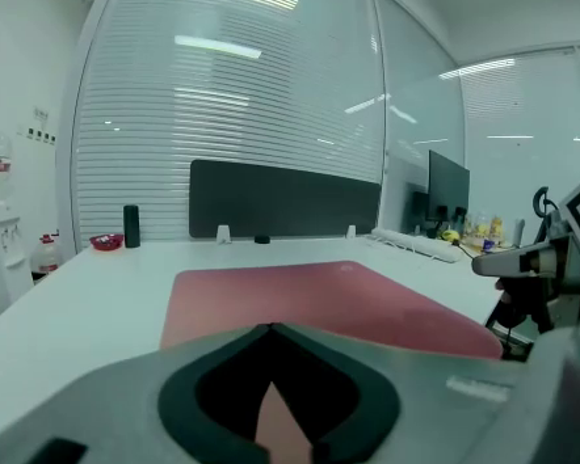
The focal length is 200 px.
(1) closer one? the dark partition at (286, 205) / the mat at (324, 299)
Solution: mat
(2) Checking: how far is the mat at (324, 299) from the dark partition at (286, 205), in cm?
Solution: 41.2
(3) Point (205, 142) is how far from the camera, in cm?
Solution: 53.8
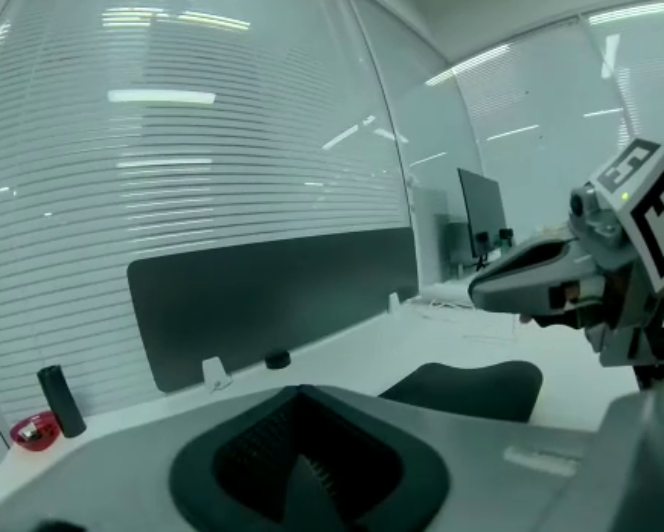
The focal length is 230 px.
(4) closer one? point (96, 358) / point (468, 112)
Solution: point (96, 358)
(5) Checking: how far is the mat at (468, 386) from point (468, 112), in cm?
Solution: 202.5
(6) The mat at (468, 386) is how far from the camera, in cm?
Solution: 29.8
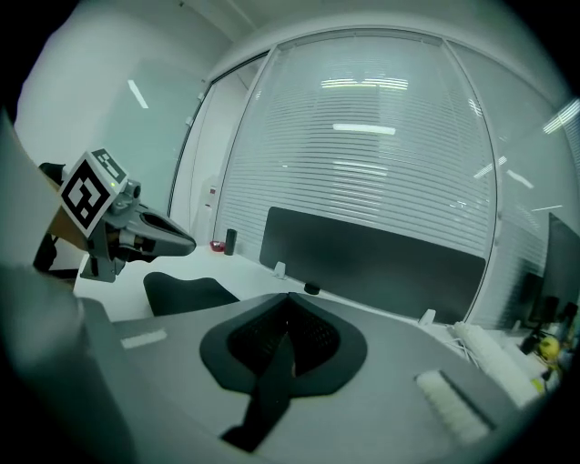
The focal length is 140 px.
(7) closer one? point (355, 216) / the mat at (185, 291)
Solution: mat at (185, 291)
(8) Checking: how far is the mat at (185, 291) from point (229, 155), in cm?
Solution: 71.1
(9) Point (306, 183) is how far from the camera, in cm?
Solution: 49.2
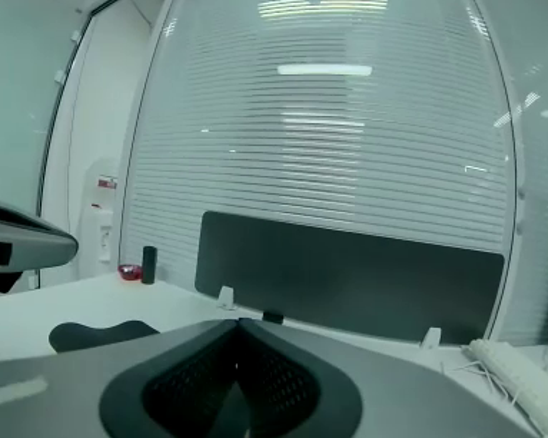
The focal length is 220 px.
(10) closer one? the mat at (100, 334) / point (75, 123)
Solution: mat at (100, 334)
(11) Checking: how far is the mat at (100, 334) from point (179, 304), in cm?
Solution: 22.9
(12) Point (361, 89) is how far from the camera, in cm?
Solution: 51.6
